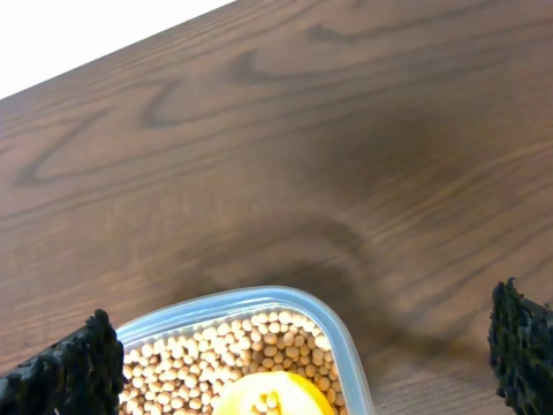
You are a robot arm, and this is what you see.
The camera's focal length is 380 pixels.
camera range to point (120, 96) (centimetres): 36.0
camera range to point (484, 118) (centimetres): 26.4
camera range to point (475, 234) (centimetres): 24.3
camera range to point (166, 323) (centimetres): 20.6
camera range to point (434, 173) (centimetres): 26.2
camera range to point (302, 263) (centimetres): 26.8
